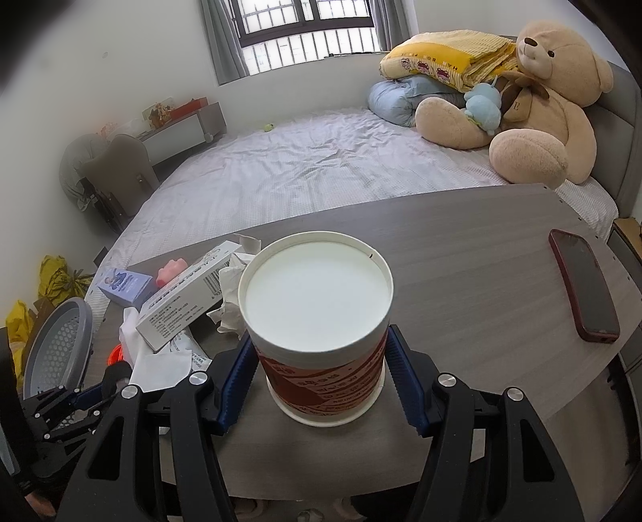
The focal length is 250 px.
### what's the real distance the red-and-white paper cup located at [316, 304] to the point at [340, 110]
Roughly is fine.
164 centimeters

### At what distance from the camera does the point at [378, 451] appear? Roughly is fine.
13 centimeters

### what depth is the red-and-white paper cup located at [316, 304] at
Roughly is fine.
8 centimeters

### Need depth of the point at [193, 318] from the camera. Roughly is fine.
20 centimeters

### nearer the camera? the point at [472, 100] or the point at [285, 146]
The point at [472, 100]

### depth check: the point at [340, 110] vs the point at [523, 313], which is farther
The point at [340, 110]

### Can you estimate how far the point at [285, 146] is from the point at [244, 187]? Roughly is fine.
36 centimeters

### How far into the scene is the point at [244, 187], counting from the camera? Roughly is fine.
67 centimeters

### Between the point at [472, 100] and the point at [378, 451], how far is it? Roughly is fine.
103 centimeters

